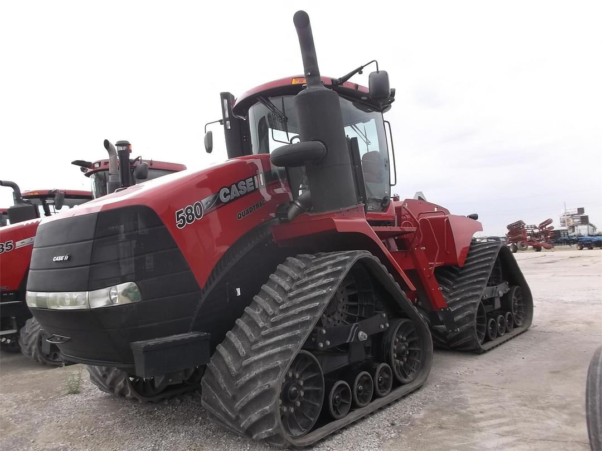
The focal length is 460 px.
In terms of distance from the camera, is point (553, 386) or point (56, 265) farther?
point (553, 386)

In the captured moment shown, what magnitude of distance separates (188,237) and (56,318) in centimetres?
100

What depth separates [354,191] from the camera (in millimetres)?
3787

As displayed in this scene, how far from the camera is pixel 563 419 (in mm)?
3357

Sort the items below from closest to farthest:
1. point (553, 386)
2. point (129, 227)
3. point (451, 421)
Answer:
point (129, 227), point (451, 421), point (553, 386)

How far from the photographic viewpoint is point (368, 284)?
12.9 ft

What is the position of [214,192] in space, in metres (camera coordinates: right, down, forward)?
(-0.61, -0.23, 3.26)

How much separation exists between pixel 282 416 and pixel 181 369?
717mm

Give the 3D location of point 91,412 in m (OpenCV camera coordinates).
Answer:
(-1.84, 1.64, 4.03)

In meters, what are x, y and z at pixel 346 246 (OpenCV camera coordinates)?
(0.38, 0.18, 3.88)

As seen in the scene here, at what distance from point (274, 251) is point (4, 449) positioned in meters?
2.50

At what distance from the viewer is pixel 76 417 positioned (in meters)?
3.94

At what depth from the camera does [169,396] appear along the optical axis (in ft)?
13.6

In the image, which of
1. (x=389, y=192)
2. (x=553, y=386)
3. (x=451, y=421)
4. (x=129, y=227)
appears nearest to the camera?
(x=129, y=227)

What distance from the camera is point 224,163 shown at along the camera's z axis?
3463 mm

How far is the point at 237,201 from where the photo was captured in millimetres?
3428

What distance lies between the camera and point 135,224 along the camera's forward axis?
2.83 meters

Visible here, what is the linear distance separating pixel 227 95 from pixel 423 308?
324 cm

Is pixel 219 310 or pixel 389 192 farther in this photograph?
pixel 389 192

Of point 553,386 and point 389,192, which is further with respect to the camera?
point 389,192

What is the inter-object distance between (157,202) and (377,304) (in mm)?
2141

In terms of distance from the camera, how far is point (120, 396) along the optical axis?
13.7 feet

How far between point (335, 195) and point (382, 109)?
1.84 m
